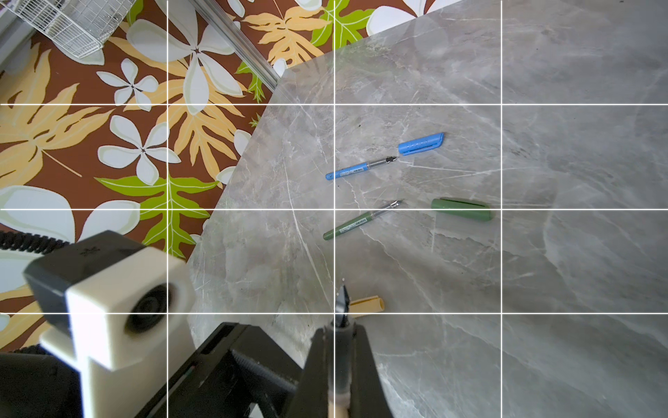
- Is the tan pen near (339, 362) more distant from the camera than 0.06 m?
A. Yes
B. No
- A. Yes
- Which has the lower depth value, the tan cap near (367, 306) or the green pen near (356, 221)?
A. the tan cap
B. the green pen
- A. the tan cap
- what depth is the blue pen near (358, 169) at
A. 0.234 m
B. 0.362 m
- B. 0.362 m
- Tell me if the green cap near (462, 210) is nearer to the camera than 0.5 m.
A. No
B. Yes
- B. Yes
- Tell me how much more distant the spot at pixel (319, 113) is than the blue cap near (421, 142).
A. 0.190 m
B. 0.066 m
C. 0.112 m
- A. 0.190 m
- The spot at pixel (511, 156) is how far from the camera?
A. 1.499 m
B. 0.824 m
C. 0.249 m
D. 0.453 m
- C. 0.249 m
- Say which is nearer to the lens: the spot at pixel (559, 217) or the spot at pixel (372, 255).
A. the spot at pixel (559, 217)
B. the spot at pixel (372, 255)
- A. the spot at pixel (559, 217)
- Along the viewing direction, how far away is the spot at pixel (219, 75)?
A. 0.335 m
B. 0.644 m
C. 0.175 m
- B. 0.644 m
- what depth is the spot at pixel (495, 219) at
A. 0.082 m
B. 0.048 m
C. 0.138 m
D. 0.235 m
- D. 0.235 m
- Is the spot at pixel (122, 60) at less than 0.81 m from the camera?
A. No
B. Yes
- B. Yes
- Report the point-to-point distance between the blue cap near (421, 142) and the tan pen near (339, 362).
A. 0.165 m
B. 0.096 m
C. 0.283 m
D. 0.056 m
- C. 0.283 m
